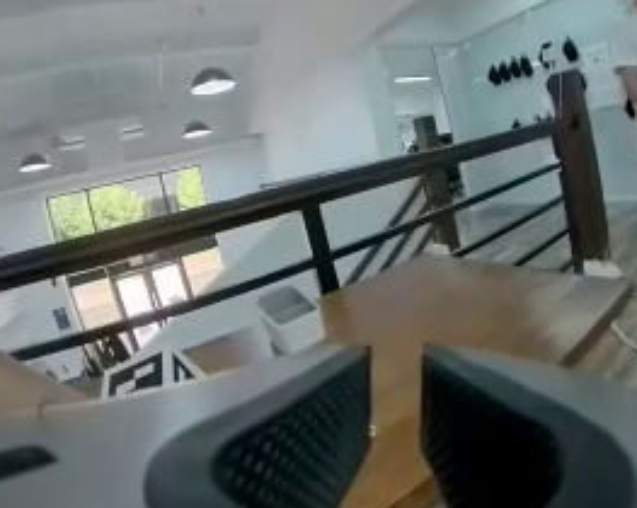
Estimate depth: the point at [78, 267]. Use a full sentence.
The depth at the point at [78, 267] is 0.85 m.
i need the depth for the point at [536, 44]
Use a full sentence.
As far as I can tell, the point at [536, 44] is 3.04 m from the camera.
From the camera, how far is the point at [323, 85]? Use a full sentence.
The camera is separated from the point at [323, 85] by 4.23 m.
